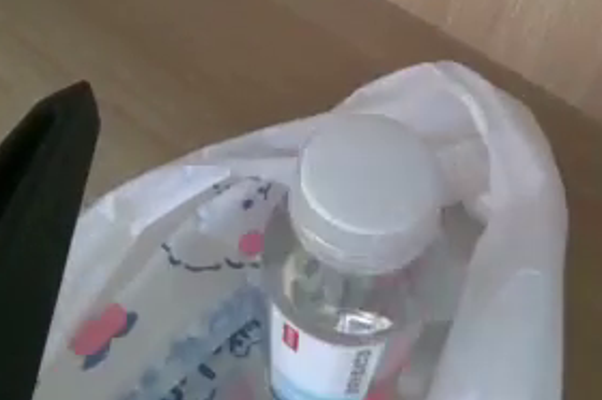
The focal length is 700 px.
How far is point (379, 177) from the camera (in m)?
0.193
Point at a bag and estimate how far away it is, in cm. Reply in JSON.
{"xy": [151, 368], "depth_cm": 32.2}
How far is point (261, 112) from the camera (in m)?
0.437
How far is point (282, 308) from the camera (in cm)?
21.4
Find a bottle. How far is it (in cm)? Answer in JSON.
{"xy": [355, 233], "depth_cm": 18.6}
